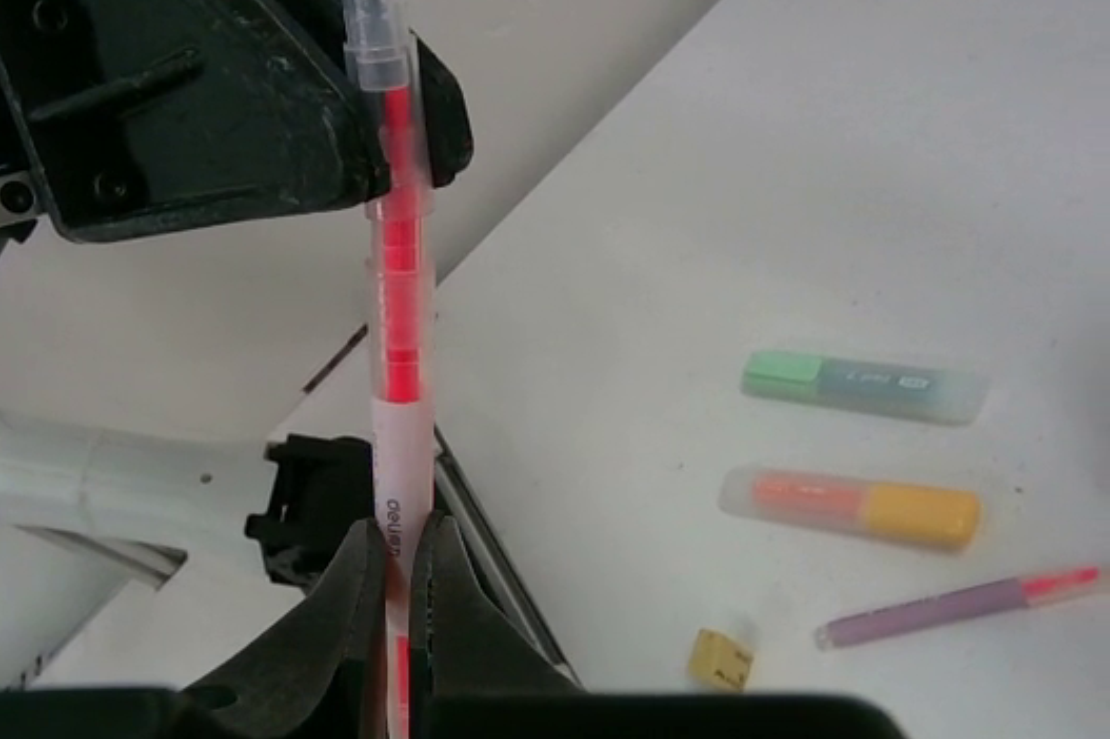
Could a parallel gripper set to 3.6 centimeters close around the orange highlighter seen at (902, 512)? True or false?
true
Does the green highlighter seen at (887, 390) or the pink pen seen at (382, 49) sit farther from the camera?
the green highlighter
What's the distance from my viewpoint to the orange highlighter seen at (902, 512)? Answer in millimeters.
360 millimeters
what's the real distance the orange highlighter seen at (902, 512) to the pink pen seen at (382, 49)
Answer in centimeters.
33.9 centimeters
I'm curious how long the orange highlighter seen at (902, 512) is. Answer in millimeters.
120 millimeters
